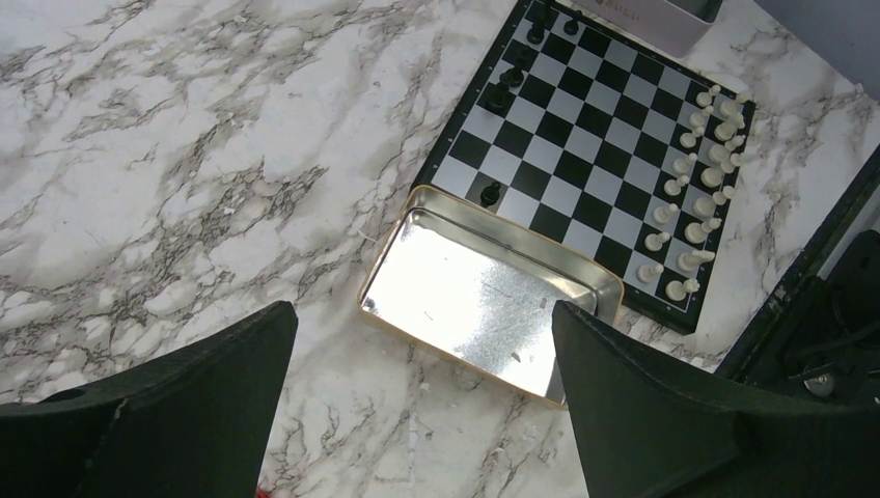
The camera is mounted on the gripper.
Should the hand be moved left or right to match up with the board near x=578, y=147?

Right

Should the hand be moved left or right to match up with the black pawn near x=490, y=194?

Right

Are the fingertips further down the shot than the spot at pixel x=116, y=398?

No

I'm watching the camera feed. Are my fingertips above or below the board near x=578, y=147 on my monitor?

Below

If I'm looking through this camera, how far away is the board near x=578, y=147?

43.5 centimeters

